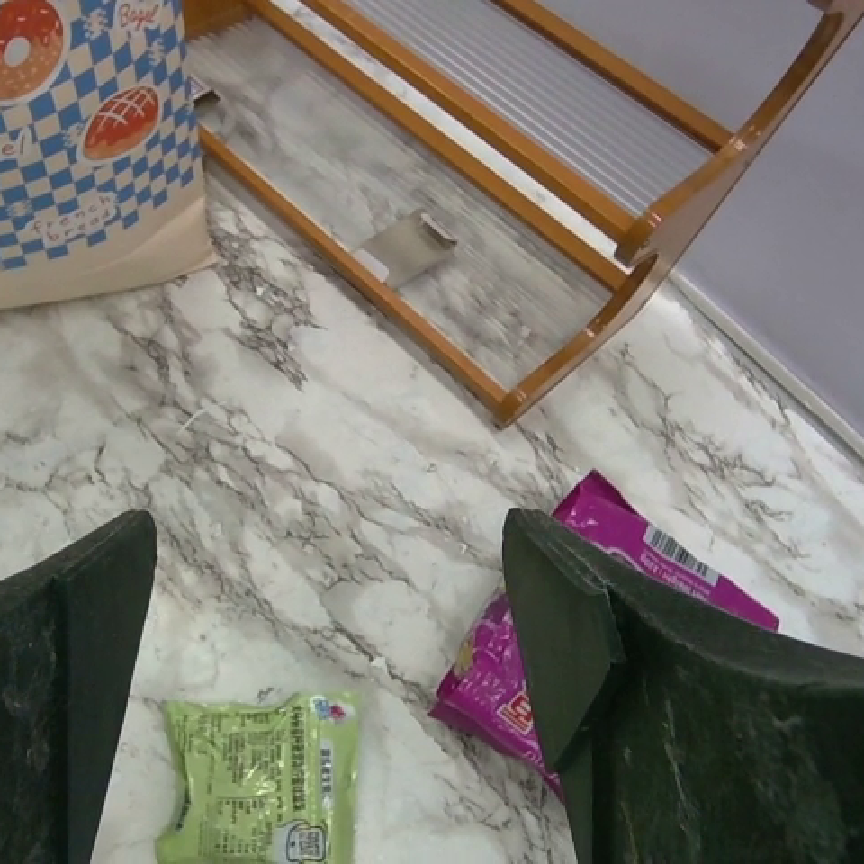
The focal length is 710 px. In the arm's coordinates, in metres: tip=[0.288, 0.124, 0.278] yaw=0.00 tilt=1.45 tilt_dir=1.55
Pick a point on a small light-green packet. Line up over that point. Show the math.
Small light-green packet: pixel (269, 773)
Going straight down, the gripper lands at: (260, 735)
Error right in the image ~ 0.006 m
Error up in the image ~ -0.018 m
Image right, in the arm's axes = (cos(yaw), sin(yaw)) = (cos(0.00), sin(0.00)) = (1.000, 0.000)
Image up, in the arm's axes = (-sin(yaw), cos(yaw)) = (0.000, 1.000)
Move = error right * image right + error up * image up = 0.006 * (1.000, 0.000) + (-0.018) * (0.000, 1.000) = (0.006, -0.018) m
Goal = tip + move = (0.288, 0.124) + (0.006, -0.018) = (0.294, 0.106) m
Length of the move = sqrt(0.006**2 + (-0.018)**2) = 0.019 m
Lined up before the move (within 0.02 m)? 0.019 < 0.02, so yes
